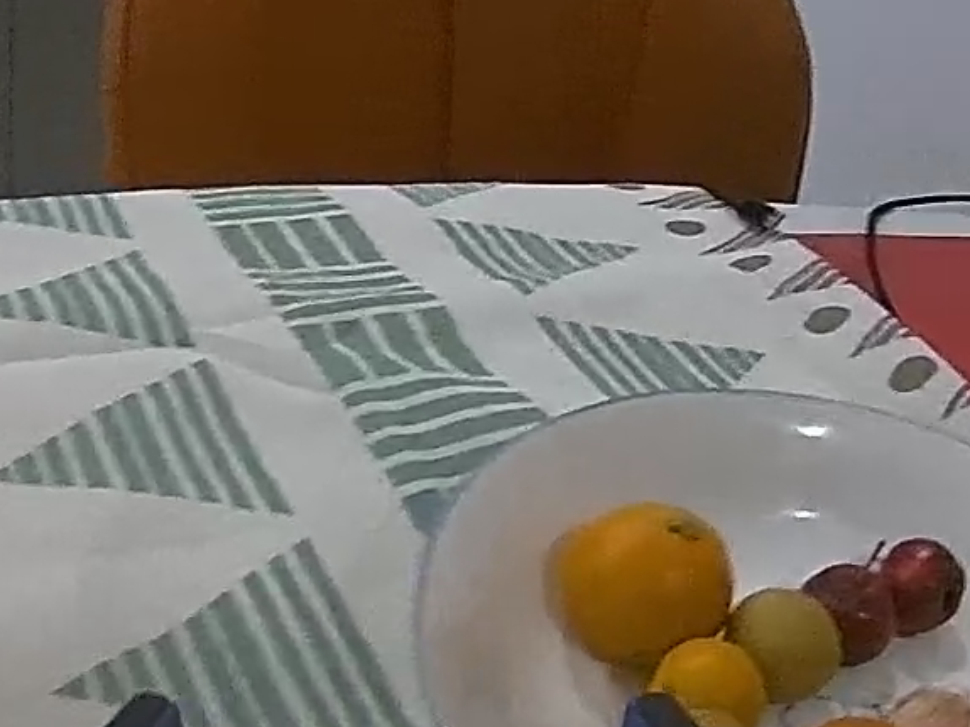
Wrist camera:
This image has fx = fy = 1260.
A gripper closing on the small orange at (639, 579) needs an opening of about 40 mm.
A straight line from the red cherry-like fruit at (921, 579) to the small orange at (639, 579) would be 83 mm long.
